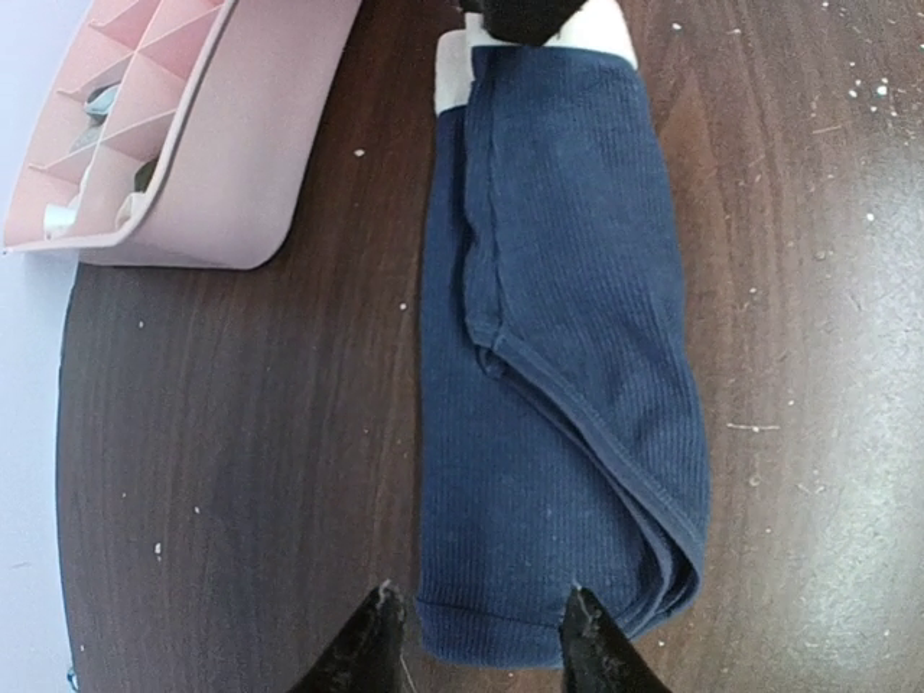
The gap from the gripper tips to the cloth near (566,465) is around 2.7 in.
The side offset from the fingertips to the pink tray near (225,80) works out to 3.8 in to the left.
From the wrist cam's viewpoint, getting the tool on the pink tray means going up.
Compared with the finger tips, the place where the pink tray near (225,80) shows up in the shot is higher.
